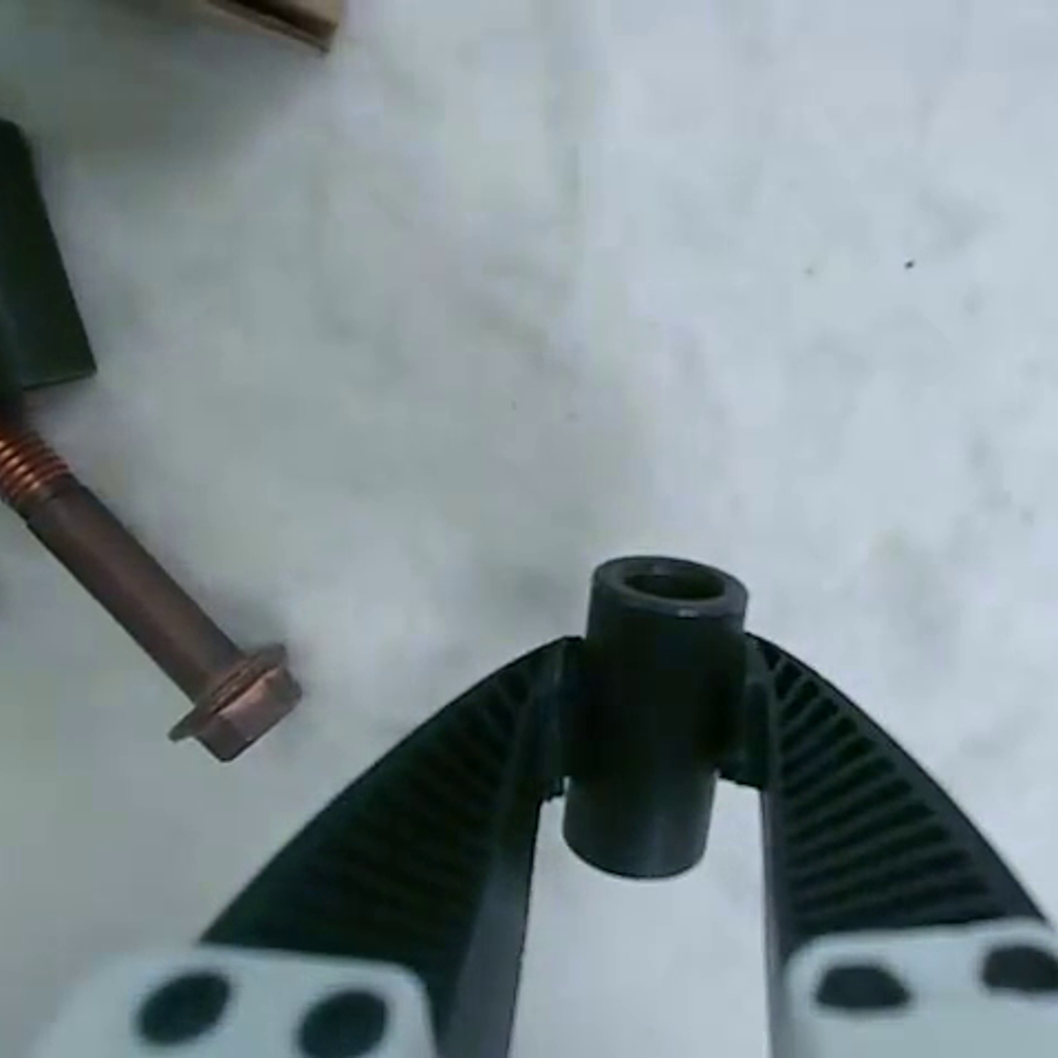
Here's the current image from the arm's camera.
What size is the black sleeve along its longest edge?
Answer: About 3.9 cm
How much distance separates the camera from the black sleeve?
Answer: About 11.7 cm
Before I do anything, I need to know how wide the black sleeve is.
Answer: About 2.0 cm
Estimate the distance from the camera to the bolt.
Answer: About 13.9 cm
